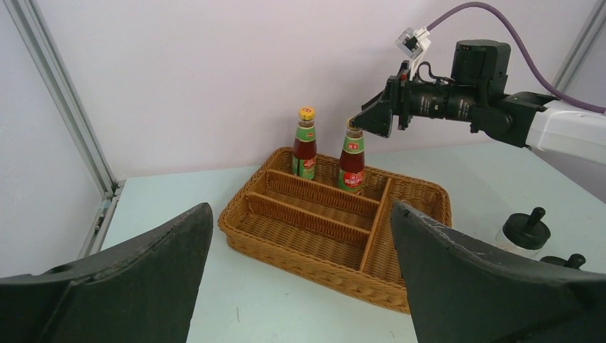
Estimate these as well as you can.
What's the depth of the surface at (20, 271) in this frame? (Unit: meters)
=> Around 0.460 meters.
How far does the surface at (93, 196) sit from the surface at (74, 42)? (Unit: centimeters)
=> Around 32.3 centimeters.
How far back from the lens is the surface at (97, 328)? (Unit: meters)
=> Around 0.066 meters.
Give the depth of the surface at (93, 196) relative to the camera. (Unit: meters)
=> Around 0.685 meters.
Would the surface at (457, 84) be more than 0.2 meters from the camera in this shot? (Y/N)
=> Y.
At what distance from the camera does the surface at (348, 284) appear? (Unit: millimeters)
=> Around 495 millimeters.
